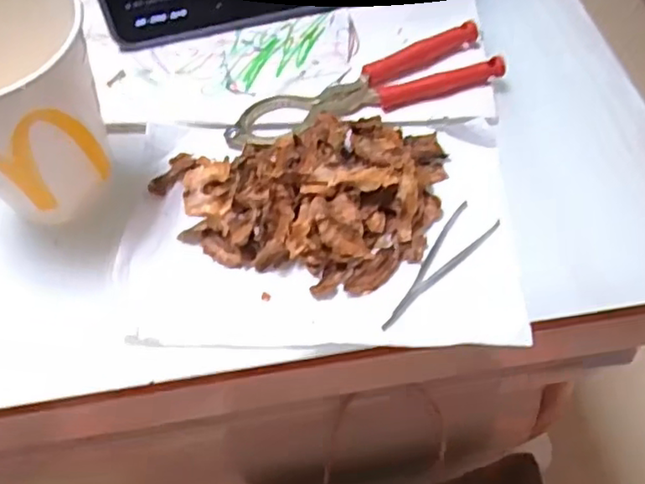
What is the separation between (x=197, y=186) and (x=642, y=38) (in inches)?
40.85

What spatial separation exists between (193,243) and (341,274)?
0.076 meters

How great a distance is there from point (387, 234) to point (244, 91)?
0.134m

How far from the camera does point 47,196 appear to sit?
0.302 meters

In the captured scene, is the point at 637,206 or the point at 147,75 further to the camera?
the point at 147,75

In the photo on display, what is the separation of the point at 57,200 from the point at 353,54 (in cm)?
19.2

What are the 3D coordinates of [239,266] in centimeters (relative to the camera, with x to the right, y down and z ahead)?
(-3.9, 1.2, 30.2)

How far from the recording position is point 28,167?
0.908 feet

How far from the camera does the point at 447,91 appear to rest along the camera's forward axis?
36.0 cm

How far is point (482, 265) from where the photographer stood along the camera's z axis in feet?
0.978

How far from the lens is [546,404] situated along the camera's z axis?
0.466 metres

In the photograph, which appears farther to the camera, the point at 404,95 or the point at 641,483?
the point at 641,483

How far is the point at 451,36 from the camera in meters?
0.377

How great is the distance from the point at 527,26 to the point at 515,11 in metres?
0.014

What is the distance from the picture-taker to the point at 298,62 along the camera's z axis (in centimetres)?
38.3

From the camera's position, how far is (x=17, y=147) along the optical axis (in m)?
0.261

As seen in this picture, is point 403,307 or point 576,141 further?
point 576,141

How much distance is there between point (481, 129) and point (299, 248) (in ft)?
0.390

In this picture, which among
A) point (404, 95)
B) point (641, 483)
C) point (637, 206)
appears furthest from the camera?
point (641, 483)

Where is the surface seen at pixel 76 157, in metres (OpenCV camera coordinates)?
(-0.115, -0.039, 0.295)

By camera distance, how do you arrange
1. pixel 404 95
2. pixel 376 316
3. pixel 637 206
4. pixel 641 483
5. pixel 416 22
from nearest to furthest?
pixel 376 316 → pixel 637 206 → pixel 404 95 → pixel 416 22 → pixel 641 483

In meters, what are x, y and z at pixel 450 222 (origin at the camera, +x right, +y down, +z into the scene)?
(0.063, -0.010, 0.311)

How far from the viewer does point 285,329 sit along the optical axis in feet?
0.936
